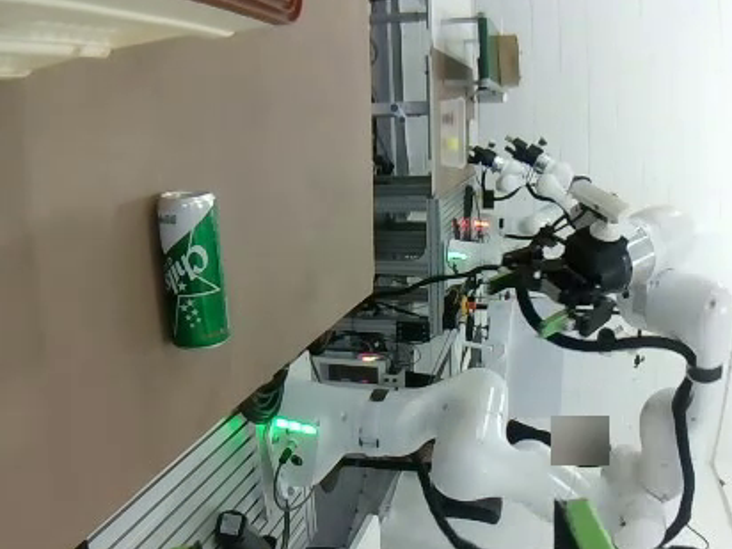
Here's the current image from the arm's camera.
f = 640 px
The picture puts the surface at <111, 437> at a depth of 0.5 m.
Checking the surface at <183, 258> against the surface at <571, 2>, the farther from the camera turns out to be the surface at <571, 2>.
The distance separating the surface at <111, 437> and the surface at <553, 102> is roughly 3.9 m.
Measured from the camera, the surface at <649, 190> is 3.9 m away.
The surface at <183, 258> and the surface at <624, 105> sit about 3.9 m from each other.
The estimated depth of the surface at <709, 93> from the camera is 3.6 m.
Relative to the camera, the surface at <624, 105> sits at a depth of 3.8 m.
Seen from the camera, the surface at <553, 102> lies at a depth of 4.0 m.
